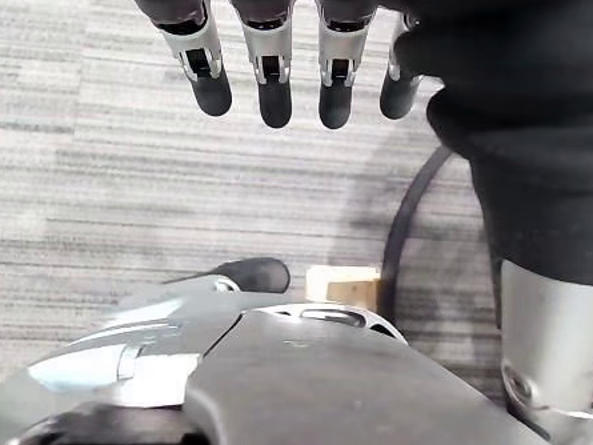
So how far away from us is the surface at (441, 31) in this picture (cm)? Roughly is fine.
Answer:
6cm
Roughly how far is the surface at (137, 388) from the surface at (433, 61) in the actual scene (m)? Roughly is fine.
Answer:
0.11m
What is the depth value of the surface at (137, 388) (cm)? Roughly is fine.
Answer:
12cm
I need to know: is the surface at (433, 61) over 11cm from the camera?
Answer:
nope
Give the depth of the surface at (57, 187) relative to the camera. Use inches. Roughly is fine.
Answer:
22in
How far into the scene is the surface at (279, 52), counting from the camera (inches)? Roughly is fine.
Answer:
7in
